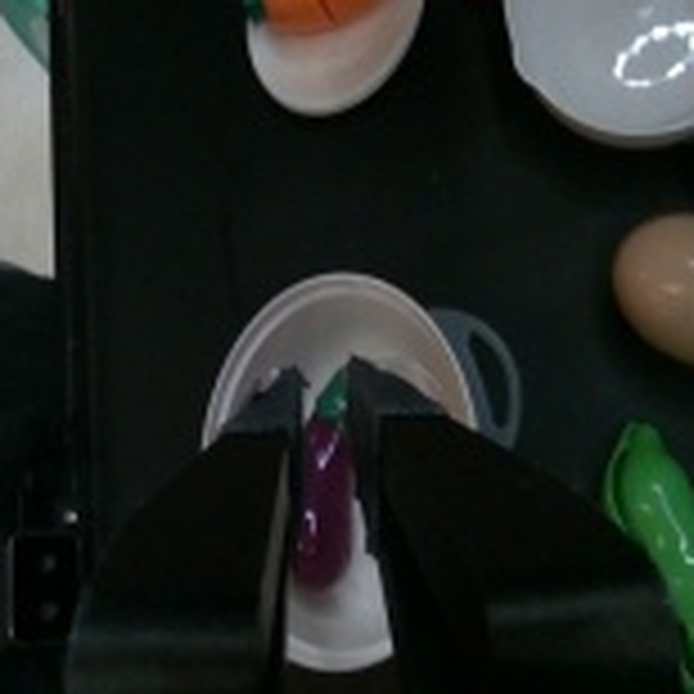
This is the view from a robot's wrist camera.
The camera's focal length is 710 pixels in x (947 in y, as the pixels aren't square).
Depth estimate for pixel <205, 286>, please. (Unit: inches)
16.2 inches

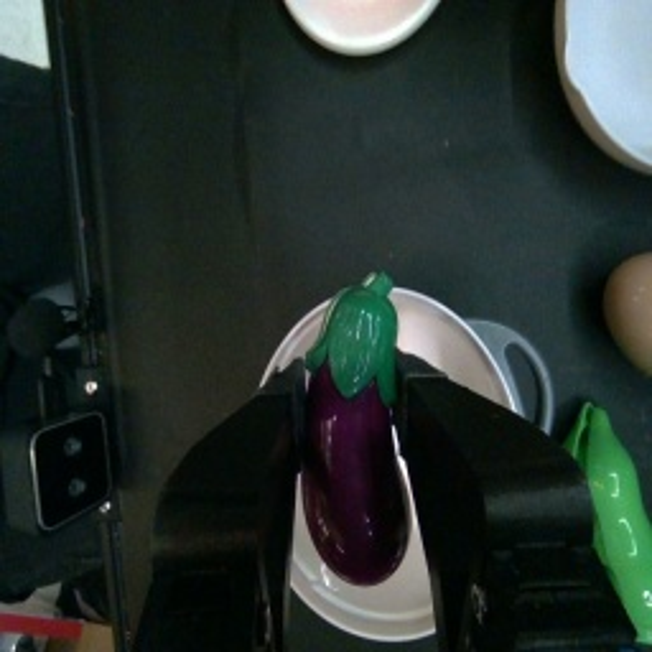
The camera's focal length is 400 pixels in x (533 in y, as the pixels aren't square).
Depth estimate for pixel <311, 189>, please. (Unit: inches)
8.5 inches

